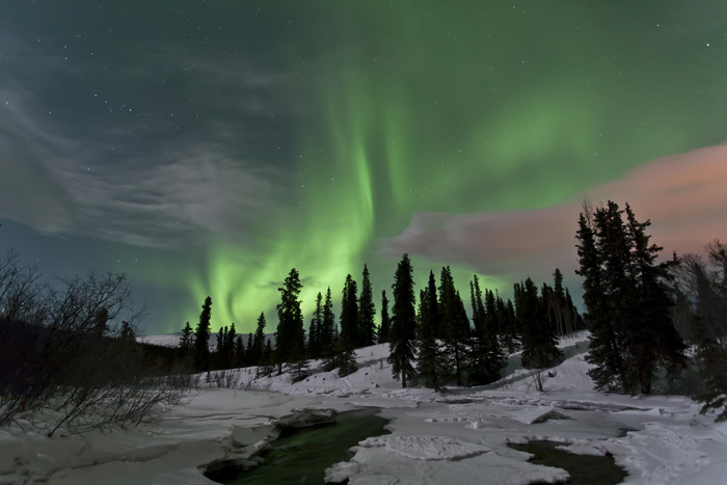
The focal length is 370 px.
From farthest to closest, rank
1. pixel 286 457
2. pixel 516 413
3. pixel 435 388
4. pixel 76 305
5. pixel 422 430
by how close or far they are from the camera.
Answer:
1. pixel 435 388
2. pixel 516 413
3. pixel 422 430
4. pixel 286 457
5. pixel 76 305

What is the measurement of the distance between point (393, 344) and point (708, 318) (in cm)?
3408

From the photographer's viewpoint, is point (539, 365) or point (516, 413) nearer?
point (516, 413)

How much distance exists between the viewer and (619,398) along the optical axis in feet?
104

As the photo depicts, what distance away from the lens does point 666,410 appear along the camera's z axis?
2484 centimetres

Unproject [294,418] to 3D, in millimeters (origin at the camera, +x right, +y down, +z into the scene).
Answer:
(-4580, 11640, 24406)

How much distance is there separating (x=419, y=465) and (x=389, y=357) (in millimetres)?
38117

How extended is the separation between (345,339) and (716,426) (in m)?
48.3

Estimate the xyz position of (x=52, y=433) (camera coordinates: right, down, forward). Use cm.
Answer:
(-854, 525, 1010)

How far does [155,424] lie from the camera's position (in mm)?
16078

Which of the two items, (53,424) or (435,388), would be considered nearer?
(53,424)

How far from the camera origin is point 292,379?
61656mm

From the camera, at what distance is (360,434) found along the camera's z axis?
20547 millimetres

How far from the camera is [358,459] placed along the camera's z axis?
44.5 feet

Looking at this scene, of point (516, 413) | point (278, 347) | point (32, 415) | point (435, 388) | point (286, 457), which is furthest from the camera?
point (278, 347)

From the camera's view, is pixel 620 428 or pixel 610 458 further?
pixel 620 428

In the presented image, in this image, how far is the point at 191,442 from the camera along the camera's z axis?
44.4ft

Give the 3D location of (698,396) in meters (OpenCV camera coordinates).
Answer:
(15.71, 7.21, 17.27)

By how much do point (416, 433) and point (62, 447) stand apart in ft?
47.8

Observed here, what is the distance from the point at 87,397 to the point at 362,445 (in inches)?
427

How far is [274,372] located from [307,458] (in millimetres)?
57245

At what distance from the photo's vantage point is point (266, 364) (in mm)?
72750

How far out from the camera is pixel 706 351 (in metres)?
24.4
